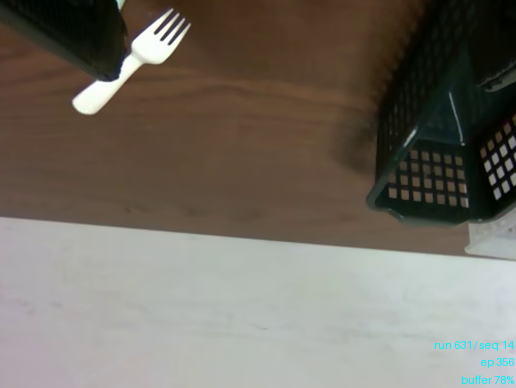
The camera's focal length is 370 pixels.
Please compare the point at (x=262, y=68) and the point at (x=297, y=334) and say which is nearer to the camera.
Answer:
The point at (x=262, y=68) and the point at (x=297, y=334) differ in depth, and the closer of them is the point at (x=262, y=68).
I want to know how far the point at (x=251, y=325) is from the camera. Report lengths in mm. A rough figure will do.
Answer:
From where the picture was taken, the point at (x=251, y=325) is about 532mm away.
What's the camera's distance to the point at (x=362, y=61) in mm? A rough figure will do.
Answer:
The estimated depth of the point at (x=362, y=61) from the camera is 290mm.
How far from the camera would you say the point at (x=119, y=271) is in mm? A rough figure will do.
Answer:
The point at (x=119, y=271) has a depth from the camera of 578mm.
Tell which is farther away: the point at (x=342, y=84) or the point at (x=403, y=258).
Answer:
Comparing the point at (x=403, y=258) and the point at (x=342, y=84), the more distant object is the point at (x=403, y=258).
